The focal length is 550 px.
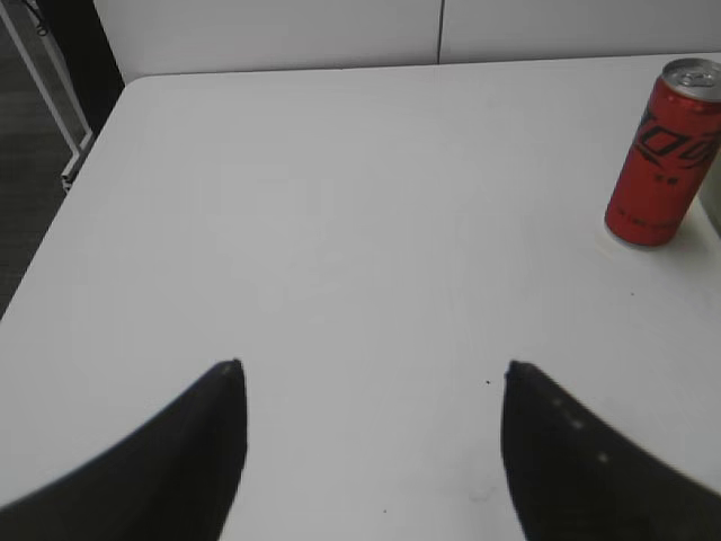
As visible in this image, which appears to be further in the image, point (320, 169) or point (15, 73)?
point (15, 73)

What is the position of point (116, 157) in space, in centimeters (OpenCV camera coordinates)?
(-24.5, -9.5, 56.2)

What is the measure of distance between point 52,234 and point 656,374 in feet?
1.608

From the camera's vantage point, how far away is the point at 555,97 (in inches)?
23.06

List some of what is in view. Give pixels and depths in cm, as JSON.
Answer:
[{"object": "red soda can", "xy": [665, 152], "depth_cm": 38.1}]

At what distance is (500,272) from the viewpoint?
1.416 ft

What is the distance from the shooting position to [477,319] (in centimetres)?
40.3

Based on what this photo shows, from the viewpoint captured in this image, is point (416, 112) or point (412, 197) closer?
point (412, 197)

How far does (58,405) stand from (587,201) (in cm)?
43.8

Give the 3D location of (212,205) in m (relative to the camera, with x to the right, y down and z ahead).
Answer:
(-0.135, -0.042, 0.504)

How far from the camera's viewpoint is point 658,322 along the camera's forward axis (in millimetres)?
394

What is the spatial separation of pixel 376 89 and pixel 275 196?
0.645 feet

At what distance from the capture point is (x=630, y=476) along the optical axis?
76 millimetres

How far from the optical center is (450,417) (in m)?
0.355

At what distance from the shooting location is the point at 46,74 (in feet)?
5.907

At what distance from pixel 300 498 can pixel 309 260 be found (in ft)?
0.608

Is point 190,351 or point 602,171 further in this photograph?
point 602,171

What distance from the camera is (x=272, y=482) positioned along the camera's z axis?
33.4 centimetres
